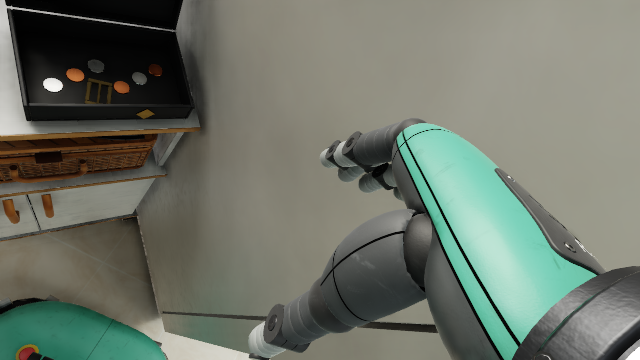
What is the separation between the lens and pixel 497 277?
0.07m

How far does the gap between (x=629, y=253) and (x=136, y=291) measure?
4.883 feet

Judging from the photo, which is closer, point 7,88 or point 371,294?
point 371,294

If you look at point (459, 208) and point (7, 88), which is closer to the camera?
point (459, 208)

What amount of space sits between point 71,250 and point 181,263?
2.004 ft

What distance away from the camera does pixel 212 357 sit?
1.39m

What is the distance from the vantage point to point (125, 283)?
1.29m

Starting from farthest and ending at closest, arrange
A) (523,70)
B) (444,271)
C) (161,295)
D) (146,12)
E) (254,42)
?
(161,295) > (146,12) > (254,42) > (523,70) > (444,271)

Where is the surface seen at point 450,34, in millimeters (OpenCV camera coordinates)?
(101, -113, 256)

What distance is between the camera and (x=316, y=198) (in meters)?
0.41

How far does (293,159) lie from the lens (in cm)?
44.0

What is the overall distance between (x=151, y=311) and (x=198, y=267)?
2.272ft

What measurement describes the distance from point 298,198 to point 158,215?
784 mm

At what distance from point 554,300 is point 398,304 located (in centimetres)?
4.4

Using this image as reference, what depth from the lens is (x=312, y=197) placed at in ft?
1.38

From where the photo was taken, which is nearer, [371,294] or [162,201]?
[371,294]

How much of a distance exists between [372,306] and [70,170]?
872 mm

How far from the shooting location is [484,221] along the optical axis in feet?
0.27

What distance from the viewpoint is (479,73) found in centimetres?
24.3

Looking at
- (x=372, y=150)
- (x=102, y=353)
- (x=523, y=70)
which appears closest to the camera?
(x=372, y=150)

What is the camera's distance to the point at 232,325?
2.285 feet

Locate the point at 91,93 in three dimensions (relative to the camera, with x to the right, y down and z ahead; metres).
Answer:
(-0.387, -0.146, 0.560)

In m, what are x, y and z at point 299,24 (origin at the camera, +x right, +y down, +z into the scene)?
(-0.024, -0.184, 0.391)
